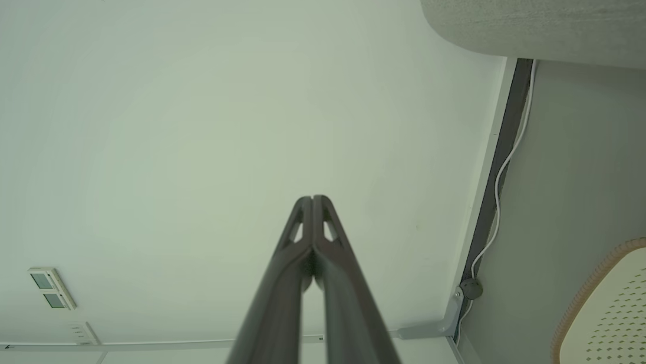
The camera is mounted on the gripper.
How far does the spot at <602, 179> lie from the point of view of this shot?
A) 11.0 centimeters
B) 48.3 centimeters
C) 5.3 centimeters
D) 23.1 centimeters
B
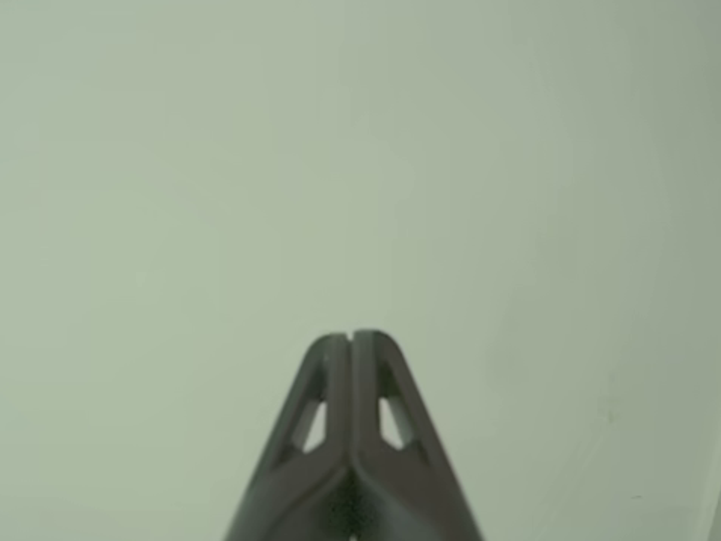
How far does the spot at <599, 163> lie from the point of view of this shot?
A) 65.4 centimeters
B) 24.4 centimeters
C) 40.0 centimeters
A
